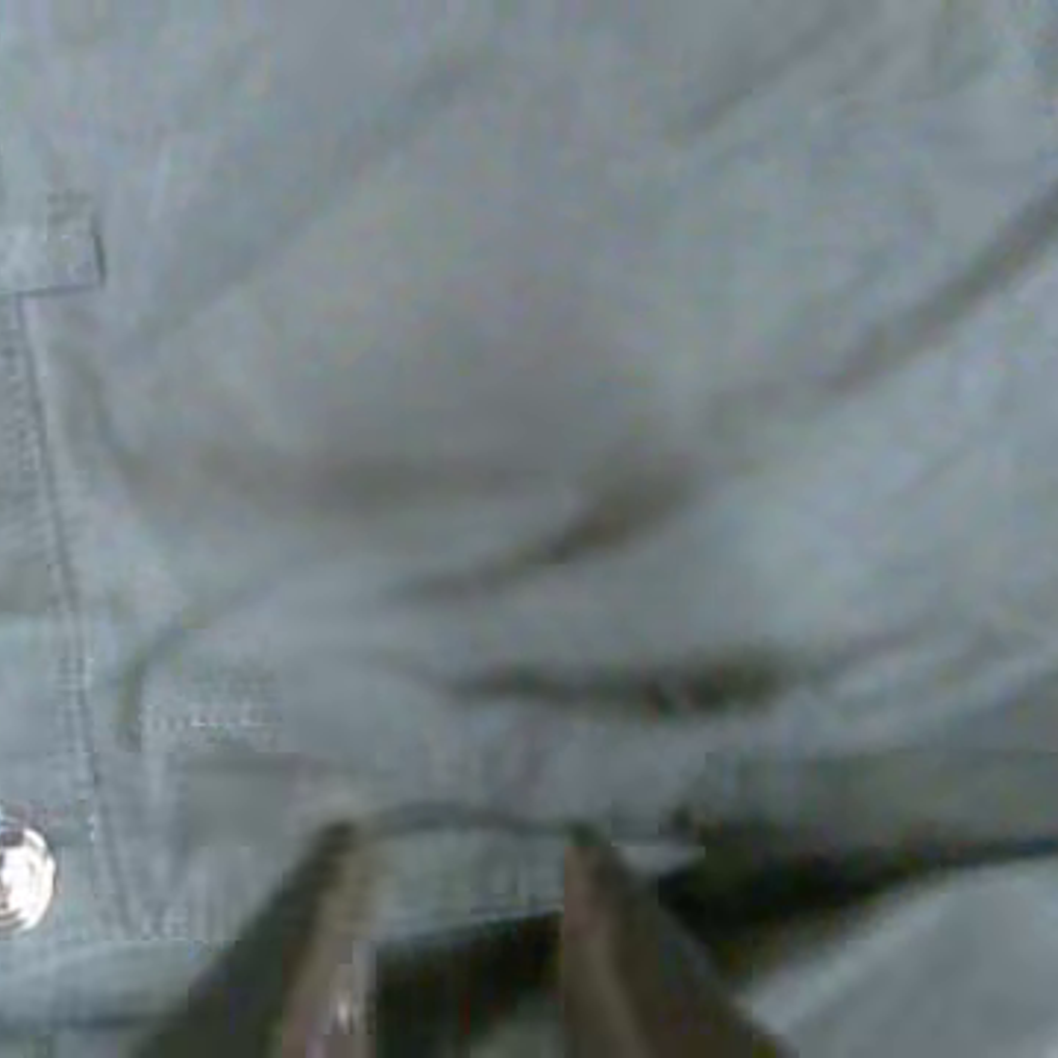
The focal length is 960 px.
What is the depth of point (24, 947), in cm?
17.2
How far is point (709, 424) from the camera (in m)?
0.22
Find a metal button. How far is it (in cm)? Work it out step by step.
Location: (1, 877)
Edge pixels: (1, 827), (1, 938)
Size in pixels = 938 - 827 = 111 px
Physical size ≈ 2.1 cm
Distance = focal length * physical size / size in pixels = 960 * 2.1 / 111 = 18.2 cm
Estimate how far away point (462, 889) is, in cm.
20.3
